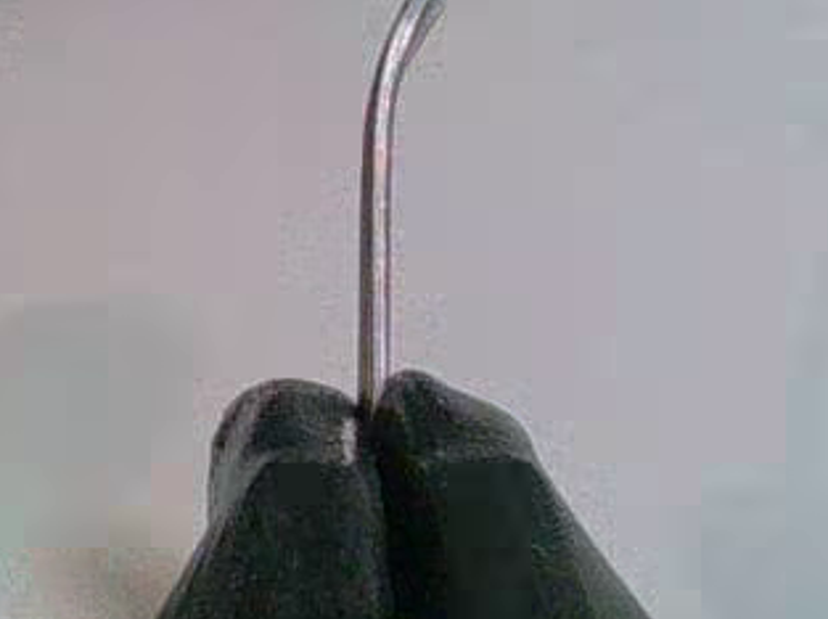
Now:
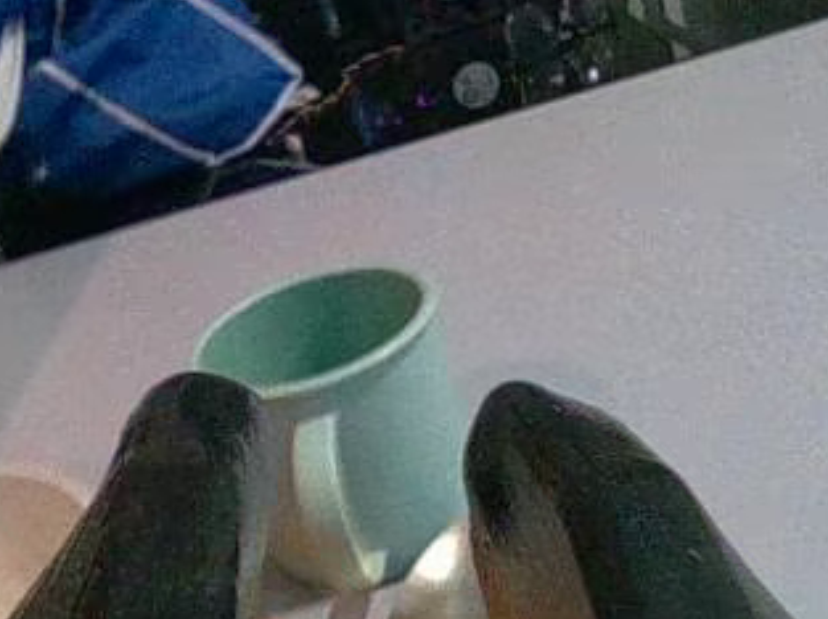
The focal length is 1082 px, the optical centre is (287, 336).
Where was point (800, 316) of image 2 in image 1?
[473, 229]
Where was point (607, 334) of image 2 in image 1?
[219, 249]
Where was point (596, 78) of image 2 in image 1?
out of view
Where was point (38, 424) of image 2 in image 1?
out of view
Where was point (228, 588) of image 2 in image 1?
on the gripper
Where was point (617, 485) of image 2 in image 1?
on the gripper
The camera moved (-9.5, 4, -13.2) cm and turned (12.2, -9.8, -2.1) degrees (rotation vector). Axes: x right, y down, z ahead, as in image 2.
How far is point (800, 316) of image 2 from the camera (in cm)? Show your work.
Match in image 1: (473, 229)
Lens distortion: small
With the camera's turn undone = (473, 229) rotated by (-12.2, 9.8, 2.1) degrees = (672, 472)
Parallax in y = 472 − 316 = 156 px
Pixels from centre = 472 − 336 = 136 px
Depth = (focal length × move down − pixels from centre × move ahead) / parallax = (1082 × 4 − 136 × (-13.2)) / 156 = (4328 − (-1795.2)) / 156 = 6123.2 / 156 = 39.3 cm
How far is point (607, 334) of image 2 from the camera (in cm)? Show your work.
Match in image 1: (219, 249)
Lens distortion: small
With the camera's turn undone = (219, 249) rotated by (-12.2, 9.8, 2.1) degrees = (404, 482)
Parallax in x = 404 − 607 = -203 px
Pixels from centre = 404 − 287 = 117 px
Depth = (focal length × move right − pixels from centre × move ahead) / parallax = (1082 × (-9.5) − 117 × (-13.2)) / (-203) = (-10279 − (-1544.4)) / (-203) = -8734.6 / (-203) = 43.0 cm
